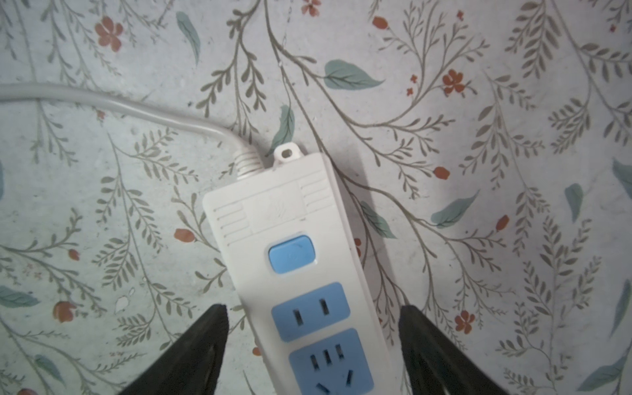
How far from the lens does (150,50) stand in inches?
4.58

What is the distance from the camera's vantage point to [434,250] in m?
0.140

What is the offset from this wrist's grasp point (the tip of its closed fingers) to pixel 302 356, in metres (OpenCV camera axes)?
(-0.006, 0.024, 0.012)

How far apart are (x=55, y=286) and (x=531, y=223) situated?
0.963 ft

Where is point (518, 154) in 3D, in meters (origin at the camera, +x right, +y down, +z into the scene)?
(0.127, -0.023, 0.136)

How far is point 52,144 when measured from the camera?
119mm

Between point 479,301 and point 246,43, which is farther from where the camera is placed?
point 479,301

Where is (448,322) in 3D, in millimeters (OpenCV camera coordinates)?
(90, 80, 146)

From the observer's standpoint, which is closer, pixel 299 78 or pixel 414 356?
pixel 414 356

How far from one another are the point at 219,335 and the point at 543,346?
21.3 centimetres

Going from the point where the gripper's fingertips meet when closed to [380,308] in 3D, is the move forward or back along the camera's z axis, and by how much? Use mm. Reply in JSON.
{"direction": "forward", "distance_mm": 47}

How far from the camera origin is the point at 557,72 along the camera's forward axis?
0.131 metres

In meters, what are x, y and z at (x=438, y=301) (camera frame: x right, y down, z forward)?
(0.082, 0.066, 0.144)

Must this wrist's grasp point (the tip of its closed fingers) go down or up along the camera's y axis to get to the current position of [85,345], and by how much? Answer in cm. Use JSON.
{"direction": "down", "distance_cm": 3.6}

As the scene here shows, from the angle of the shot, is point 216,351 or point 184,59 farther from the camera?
point 184,59

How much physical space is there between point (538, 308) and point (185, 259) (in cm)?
23.2

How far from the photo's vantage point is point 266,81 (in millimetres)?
122

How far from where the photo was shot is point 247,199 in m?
0.098

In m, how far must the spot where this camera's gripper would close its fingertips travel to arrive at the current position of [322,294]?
0.012

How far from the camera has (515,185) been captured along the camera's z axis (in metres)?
0.138

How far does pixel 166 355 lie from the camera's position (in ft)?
0.208

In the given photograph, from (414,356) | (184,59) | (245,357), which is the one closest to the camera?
(414,356)

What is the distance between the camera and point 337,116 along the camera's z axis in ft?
0.414

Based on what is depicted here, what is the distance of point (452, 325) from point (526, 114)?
132 mm

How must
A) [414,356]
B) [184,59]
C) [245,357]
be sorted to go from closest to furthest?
[414,356] → [184,59] → [245,357]

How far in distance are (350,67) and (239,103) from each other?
0.065 m
